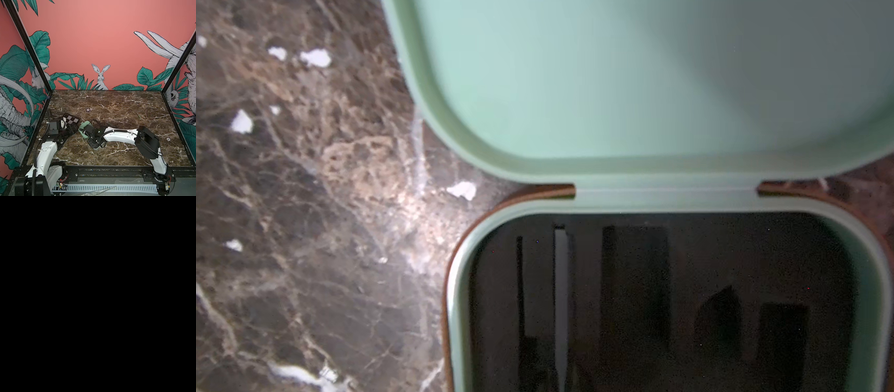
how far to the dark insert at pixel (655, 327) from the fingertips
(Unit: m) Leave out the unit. 0.034
